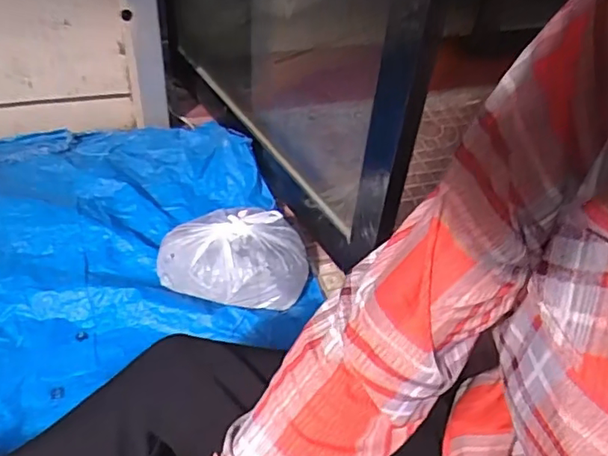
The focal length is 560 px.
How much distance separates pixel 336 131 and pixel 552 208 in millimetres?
1356

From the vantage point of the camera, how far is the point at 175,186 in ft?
4.255

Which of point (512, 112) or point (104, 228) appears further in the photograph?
point (104, 228)

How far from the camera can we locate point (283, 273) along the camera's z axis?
1.028m

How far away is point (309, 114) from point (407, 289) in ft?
4.466

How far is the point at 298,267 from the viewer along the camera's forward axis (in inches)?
41.67

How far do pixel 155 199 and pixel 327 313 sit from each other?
0.961m

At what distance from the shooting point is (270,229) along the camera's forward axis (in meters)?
1.091

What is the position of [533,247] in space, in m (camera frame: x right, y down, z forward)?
(0.110, 0.010, 0.269)

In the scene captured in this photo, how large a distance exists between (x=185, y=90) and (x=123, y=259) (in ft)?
2.107

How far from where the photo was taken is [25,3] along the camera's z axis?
3.776ft

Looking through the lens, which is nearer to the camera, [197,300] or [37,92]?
[197,300]

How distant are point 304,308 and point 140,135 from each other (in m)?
0.605

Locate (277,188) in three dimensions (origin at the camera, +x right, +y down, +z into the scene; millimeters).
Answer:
(-60, -89, 1243)

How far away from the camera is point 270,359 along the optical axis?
1.898 ft

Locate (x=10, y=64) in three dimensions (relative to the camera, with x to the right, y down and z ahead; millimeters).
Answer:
(-642, -358, 1227)

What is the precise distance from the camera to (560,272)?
242 millimetres

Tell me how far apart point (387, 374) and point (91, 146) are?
46.91 inches

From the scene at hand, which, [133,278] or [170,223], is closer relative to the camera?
[133,278]

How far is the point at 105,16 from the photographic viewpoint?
1.245m

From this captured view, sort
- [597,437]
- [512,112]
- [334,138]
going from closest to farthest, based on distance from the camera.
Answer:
[597,437]
[512,112]
[334,138]

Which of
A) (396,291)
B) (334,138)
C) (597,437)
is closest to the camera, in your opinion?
(597,437)

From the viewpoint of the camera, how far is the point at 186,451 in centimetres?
56.9
